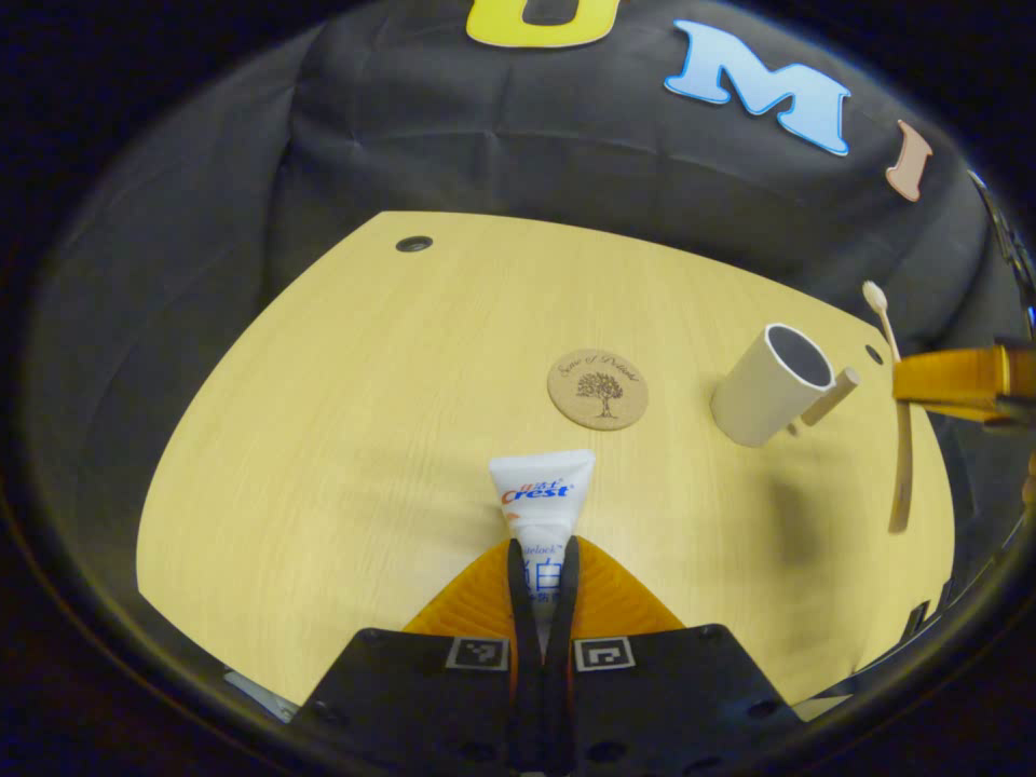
Would pushing the toothpaste to the right, as seen from the camera, move it toward the white cup?
Yes
In a horizontally flipped copy of this photo, which side would the white cup be on compared with the toothpaste, right or left?
Left
